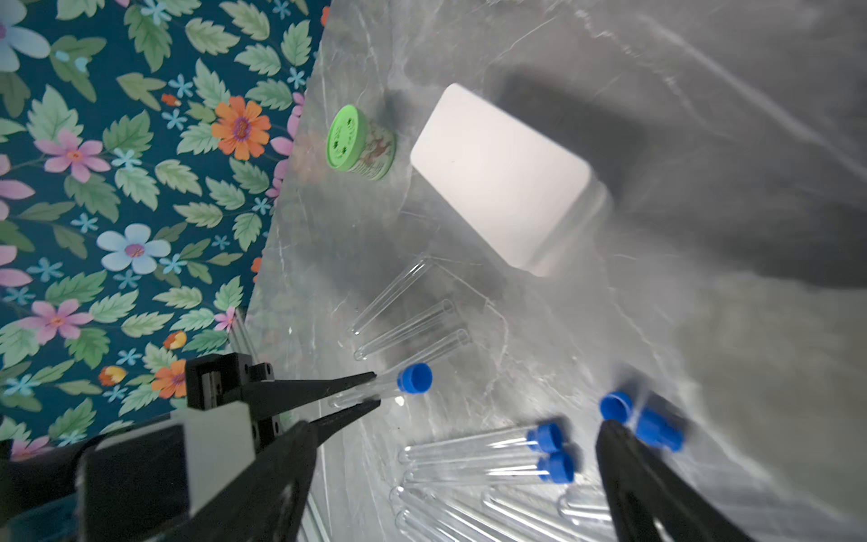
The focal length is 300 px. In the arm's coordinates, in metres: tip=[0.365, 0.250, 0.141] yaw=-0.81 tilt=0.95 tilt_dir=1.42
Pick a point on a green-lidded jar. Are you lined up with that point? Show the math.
Green-lidded jar: at (347, 135)
Where the gripper would land if it went straight down: (585, 391)
Offset right in the picture ≈ -0.210 m
Offset up in the picture ≈ 0.235 m
Picture right, in the arm's axes = (cos(yaw), sin(yaw)) = (cos(-0.81), sin(-0.81)) = (0.689, -0.724)
Picture up, in the arm's axes = (-sin(yaw), cos(yaw)) = (0.724, 0.689)
Move = offset right × picture right + offset up × picture up = -0.210 × (0.689, -0.724) + 0.235 × (0.724, 0.689) = (0.025, 0.314) m
Goal = tip + move = (0.365, 0.250) + (0.025, 0.314) = (0.390, 0.564) m
Distance to move = √(0.025² + 0.314²) = 0.315 m
Lined up (within 0.02 m)? 0.315 ≥ 0.02, so no
